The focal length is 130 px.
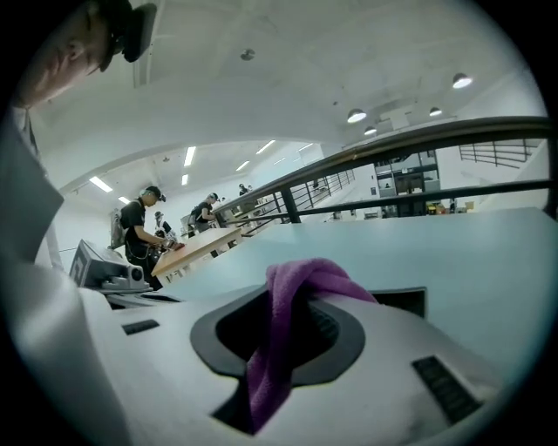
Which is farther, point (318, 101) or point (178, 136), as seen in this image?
point (318, 101)

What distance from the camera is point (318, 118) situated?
329.3cm

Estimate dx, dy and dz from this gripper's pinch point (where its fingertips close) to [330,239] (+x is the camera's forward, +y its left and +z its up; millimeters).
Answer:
(296, -168, -6)

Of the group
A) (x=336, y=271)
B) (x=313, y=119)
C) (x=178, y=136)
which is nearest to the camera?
(x=336, y=271)

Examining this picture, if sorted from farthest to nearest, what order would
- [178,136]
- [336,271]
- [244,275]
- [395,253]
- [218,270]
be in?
1. [178,136]
2. [218,270]
3. [244,275]
4. [395,253]
5. [336,271]

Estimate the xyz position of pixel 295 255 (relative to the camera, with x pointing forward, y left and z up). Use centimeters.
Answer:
(38.5, -4.5, -10.6)

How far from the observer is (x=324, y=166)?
1.768 feet

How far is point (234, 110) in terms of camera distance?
74.20 inches

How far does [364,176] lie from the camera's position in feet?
17.812

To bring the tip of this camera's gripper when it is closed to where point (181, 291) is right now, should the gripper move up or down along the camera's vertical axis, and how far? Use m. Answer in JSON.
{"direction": "down", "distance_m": 0.197}

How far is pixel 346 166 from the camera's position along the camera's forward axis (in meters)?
0.487

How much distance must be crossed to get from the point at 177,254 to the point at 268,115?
2.958m

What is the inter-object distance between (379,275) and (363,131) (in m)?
6.382

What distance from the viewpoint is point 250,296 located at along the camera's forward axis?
3.08 inches

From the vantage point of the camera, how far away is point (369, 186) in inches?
214.09

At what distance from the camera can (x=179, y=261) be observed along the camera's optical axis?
0.802 metres

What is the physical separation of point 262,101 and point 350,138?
451.7cm

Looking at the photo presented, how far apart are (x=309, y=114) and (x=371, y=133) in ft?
10.289

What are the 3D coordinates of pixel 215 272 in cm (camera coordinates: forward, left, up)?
(44.1, 23.8, -19.2)

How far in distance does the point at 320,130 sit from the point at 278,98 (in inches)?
73.27

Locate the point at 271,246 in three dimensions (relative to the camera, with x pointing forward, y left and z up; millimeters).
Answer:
(511, 34, -104)

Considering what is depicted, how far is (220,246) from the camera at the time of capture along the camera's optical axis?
3.396 ft

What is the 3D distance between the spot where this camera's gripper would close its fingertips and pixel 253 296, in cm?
3.0

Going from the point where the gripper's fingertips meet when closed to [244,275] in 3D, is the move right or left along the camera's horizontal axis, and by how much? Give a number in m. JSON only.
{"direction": "left", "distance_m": 0.098}

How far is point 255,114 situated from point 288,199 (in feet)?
8.052

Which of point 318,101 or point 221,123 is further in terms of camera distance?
point 318,101
